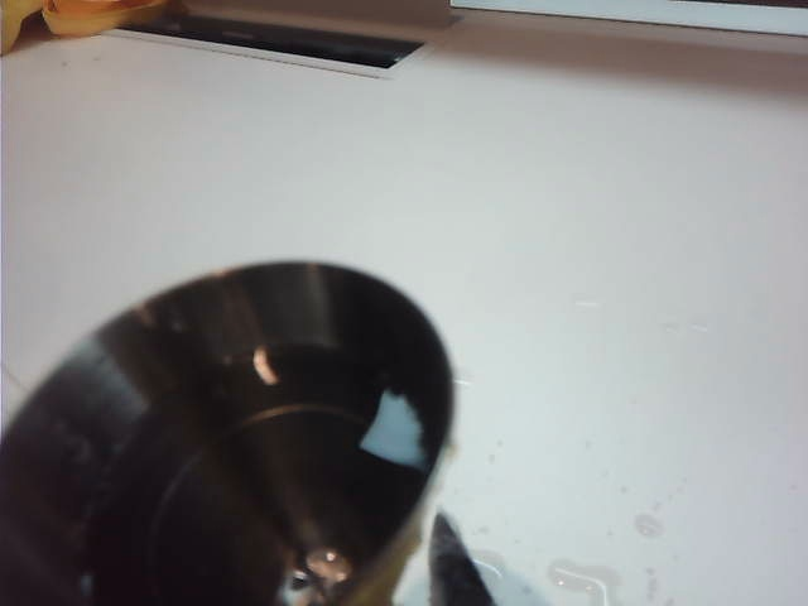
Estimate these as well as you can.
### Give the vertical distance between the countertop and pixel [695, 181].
It's 0.0 inches up.

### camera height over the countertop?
It's 6.5 inches up.

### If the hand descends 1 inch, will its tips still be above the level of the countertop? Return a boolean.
True.

